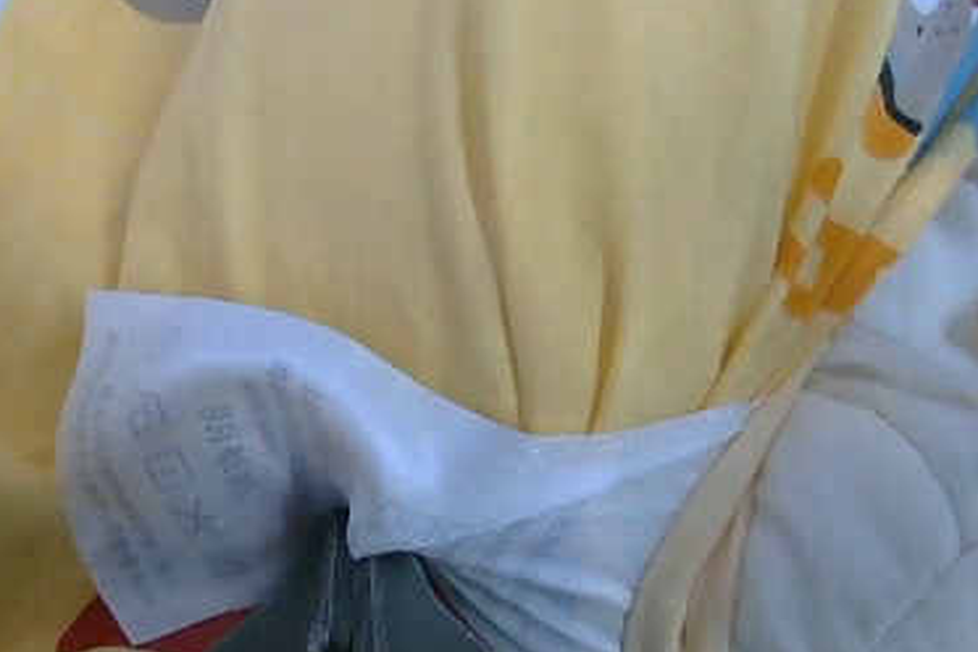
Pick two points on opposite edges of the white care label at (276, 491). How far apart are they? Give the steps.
Actual size ≈ 7.2 cm
Edge pixels: (59, 448), (644, 564)
Apparent size = √((644 - 59)² + (564 - 448)²) = 596 px
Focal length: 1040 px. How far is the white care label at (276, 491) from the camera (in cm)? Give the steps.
Depth = focal length · actual size / apparent size = 1040 · 7.2 / 596 = 12.6 cm
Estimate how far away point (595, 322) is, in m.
0.112
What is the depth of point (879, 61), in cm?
11.7
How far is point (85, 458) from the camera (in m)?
0.127
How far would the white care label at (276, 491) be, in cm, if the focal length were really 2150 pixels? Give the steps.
Depth = focal length · actual size / apparent size = 2150 · 7.2 / 596 = 26.0 cm
